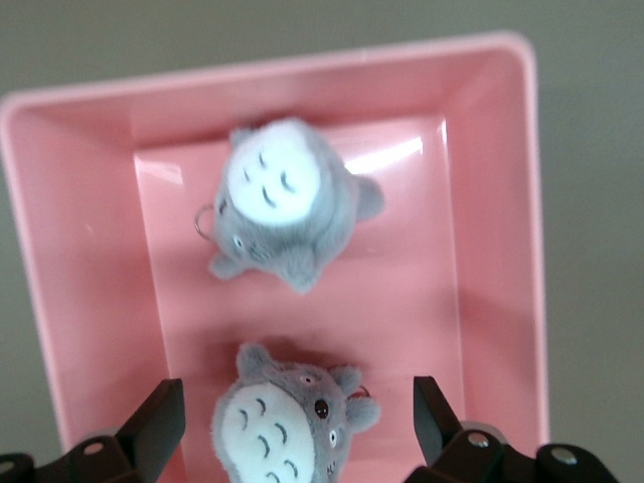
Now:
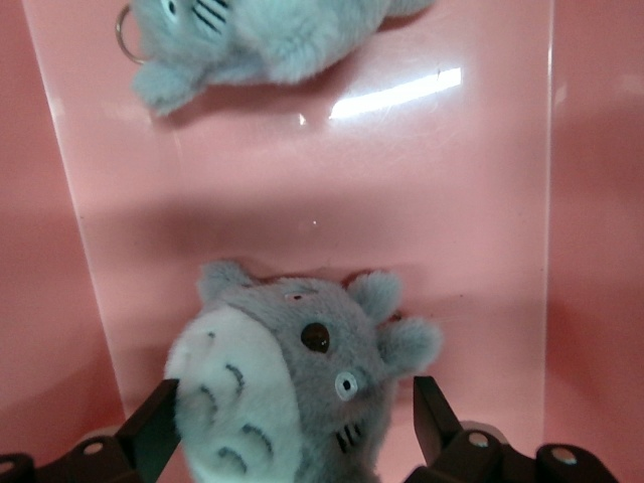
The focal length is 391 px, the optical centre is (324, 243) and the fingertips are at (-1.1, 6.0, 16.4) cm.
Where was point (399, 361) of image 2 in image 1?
[357, 423]
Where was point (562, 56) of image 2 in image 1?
[461, 246]
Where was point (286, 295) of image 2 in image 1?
[301, 378]
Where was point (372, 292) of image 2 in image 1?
[345, 379]
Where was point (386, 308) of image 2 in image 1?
[352, 389]
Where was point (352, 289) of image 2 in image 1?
[333, 373]
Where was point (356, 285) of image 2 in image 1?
[336, 372]
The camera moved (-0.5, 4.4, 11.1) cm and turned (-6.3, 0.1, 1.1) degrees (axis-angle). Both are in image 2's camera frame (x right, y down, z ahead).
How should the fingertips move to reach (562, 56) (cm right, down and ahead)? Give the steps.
Match in image 1: (461, 246)
Lens distortion: small
Without the rotation = (461, 246) rotated by (6.3, -0.1, -1.1) degrees = (461, 200)
Shift in y = 200 − 56 = 144 px
Pixels from centre = 200 − 243 = -43 px
Depth = (focal length × move down − pixels from centre × move ahead) / shift = (391 × 4.4 − (-43) × 11.1) / 144 = (1720.4 − (-477.3)) / 144 = 2197.7 / 144 = 15.3 cm
Right of the camera ≈ 9.5 cm
Down from the camera ≈ -7.4 cm
Offset = (right, down, depth) − fingertips = (9.5, -7.4, 15.3) − (-1.1, 6.0, 16.4) = (10.6, -13.4, -1.1) cm
If I closed now, would that point be between the fingertips? no
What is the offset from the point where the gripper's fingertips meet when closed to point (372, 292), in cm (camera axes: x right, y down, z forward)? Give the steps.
Match in image 1: (345, 379)
Lens distortion: small
Without the rotation = (345, 379) rotated by (6.3, -0.1, -1.1) degrees = (346, 332)
Shift in y = 332 − 292 = 40 px
Pixels from centre = 332 − 243 = 89 px
Depth = (focal length × move down − pixels from centre × move ahead) / shift = (391 × 4.4 − 89 × 11.1) / 40 = (1720.4 − 987.9) / 40 = 732.5 / 40 = 18.3 cm
Right of the camera = (x − centre x) × depth / focal length = (372 − 324) × 18.3 / 391 = 2.2 cm
Down from the camera = (y − centre y) × depth / focal length = (292 − 243) × 18.3 / 391 = 2.3 cm
Offset = (right, down, depth) − fingertips = (2.2, 2.3, 18.3) − (-1.1, 6.0, 16.4) = (3.3, -3.7, 1.9) cm
If I closed now, would that point be between the fingertips? no
